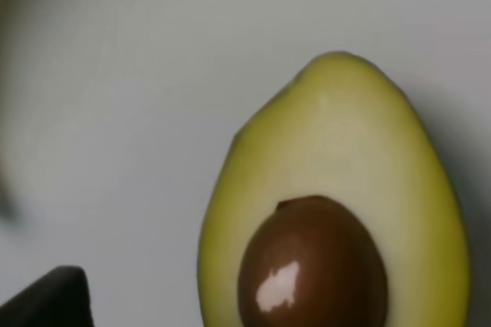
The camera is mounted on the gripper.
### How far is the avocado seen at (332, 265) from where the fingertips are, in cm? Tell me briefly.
Measured from the fingertips, the avocado seen at (332, 265) is 1.7 cm away.

